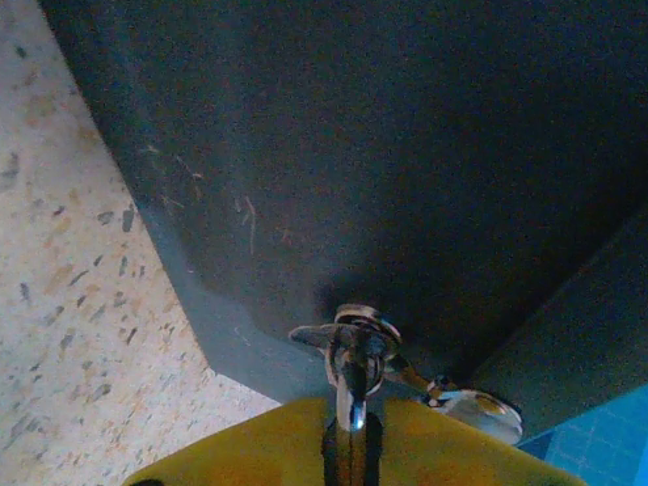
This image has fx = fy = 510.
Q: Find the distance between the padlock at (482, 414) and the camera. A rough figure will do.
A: 85 mm
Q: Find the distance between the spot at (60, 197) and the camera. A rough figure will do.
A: 68 mm
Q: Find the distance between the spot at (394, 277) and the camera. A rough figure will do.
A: 71 mm
